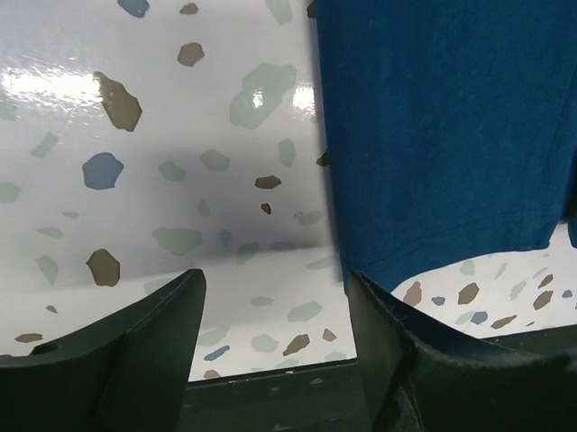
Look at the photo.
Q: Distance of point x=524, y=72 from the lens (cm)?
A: 13.7
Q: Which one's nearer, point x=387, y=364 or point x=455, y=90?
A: point x=387, y=364
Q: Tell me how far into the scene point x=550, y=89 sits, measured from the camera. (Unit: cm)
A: 14.4
